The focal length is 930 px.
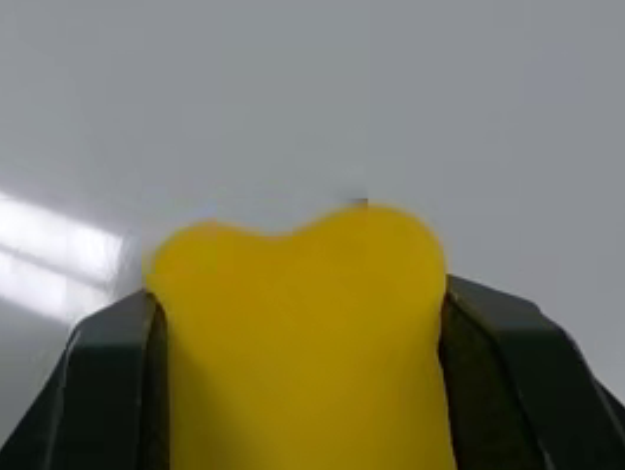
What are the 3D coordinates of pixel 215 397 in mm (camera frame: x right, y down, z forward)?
(-10, 16, 92)

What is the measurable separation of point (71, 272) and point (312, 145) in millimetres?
33

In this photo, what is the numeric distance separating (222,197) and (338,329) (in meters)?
0.027

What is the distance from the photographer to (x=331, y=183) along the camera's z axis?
115 millimetres

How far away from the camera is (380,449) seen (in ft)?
0.291

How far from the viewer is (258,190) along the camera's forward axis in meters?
0.114

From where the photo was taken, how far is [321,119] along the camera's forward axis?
11.7 centimetres

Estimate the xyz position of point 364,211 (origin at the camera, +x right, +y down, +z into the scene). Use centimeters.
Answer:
(0.5, -0.3, 10.0)

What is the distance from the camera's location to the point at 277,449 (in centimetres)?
9.0

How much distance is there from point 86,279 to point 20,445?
0.133ft

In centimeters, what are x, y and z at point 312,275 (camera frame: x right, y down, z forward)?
(0.0, 0.4, 9.7)

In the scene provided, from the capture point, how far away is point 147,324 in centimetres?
8.7

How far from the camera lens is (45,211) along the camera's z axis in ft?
0.363

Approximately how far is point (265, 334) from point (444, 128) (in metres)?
0.040

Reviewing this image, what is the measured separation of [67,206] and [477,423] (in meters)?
0.056

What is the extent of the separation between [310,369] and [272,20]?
0.049 meters

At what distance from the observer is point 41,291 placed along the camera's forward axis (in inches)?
4.26

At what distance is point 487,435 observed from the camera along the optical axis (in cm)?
8.2
